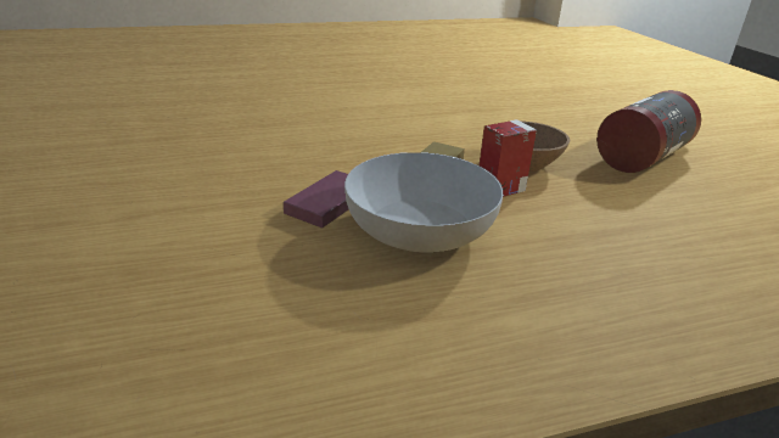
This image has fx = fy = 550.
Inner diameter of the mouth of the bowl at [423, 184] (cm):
12.9
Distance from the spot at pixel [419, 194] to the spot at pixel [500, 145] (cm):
8.7
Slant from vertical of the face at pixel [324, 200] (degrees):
90
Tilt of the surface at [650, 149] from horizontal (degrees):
90
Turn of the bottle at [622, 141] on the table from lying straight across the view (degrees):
43
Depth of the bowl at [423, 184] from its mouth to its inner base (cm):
3.9
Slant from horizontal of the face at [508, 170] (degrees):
90
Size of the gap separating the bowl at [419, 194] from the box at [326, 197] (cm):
1.3
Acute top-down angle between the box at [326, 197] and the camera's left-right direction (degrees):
58
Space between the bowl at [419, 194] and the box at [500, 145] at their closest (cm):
3.0
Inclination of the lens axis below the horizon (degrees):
31
